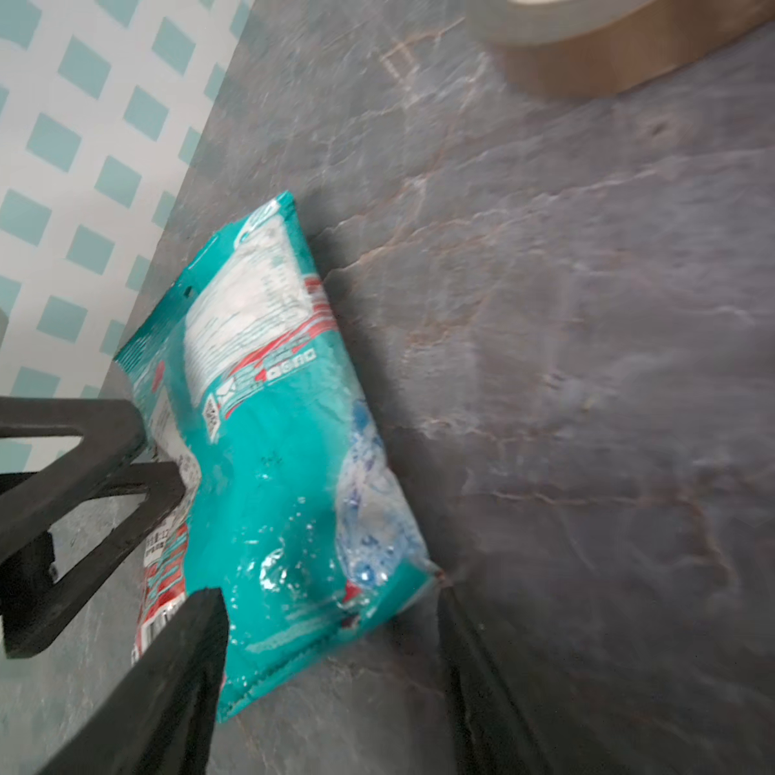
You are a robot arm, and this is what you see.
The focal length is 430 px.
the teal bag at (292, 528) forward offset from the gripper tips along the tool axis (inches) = 0.9
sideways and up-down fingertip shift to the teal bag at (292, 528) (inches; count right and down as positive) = (-0.4, -0.1)
